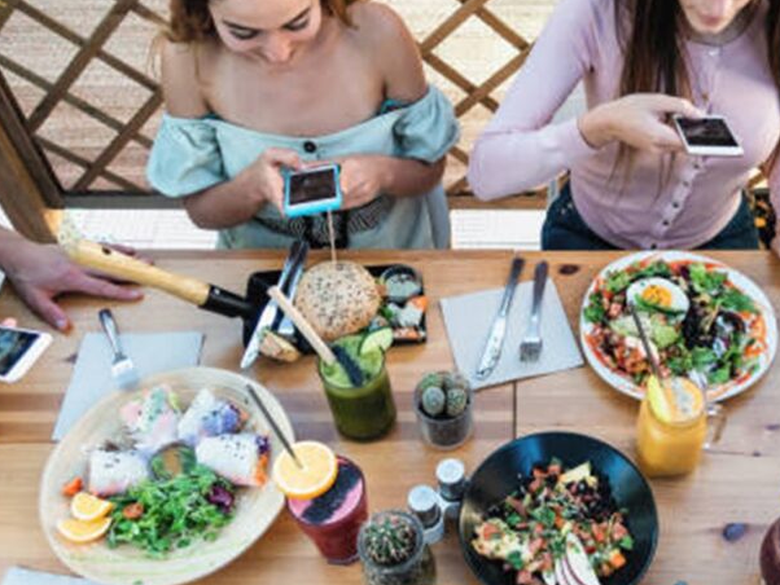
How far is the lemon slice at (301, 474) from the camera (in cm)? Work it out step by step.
Edge pixels: (271, 470), (338, 470)
Actual span ~ 8.0 cm
Span in pixels = 338 - 271 = 67 px
Focal length ~ 780 px
Depth = focal length * actual span / span in pixels = 780 * 8.0 / 67 = 93.1 cm
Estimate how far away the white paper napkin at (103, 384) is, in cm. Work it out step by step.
Edge pixels: (56, 416), (203, 338)
Actual span ~ 26.6 cm
Span in pixels = sqrt((203 - 56)**2 + (416 - 338)**2) = 166 px
Depth = focal length * actual span / span in pixels = 780 * 26.6 / 166 = 125.0 cm
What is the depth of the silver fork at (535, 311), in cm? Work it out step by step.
Edge pixels: (546, 261), (527, 362)
Actual span ~ 16.2 cm
Span in pixels = sqrt((546 - 527)**2 + (362 - 261)**2) = 103 px
Depth = focal length * actual span / span in pixels = 780 * 16.2 / 103 = 122.7 cm
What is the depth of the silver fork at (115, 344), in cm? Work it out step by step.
Edge pixels: (104, 308), (128, 386)
Actual span ~ 12.6 cm
Span in pixels = sqrt((128 - 104)**2 + (386 - 308)**2) = 82 px
Depth = focal length * actual span / span in pixels = 780 * 12.6 / 82 = 119.9 cm
